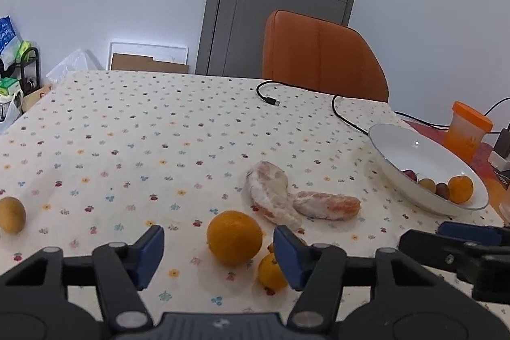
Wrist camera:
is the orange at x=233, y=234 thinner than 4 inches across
yep
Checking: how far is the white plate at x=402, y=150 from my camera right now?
Depth: 16.4 inches.
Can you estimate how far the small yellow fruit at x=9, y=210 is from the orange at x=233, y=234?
Somewhere around 6.6 inches.
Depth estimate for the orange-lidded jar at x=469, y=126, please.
17.6 inches.
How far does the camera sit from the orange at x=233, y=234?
7.8 inches, roughly.
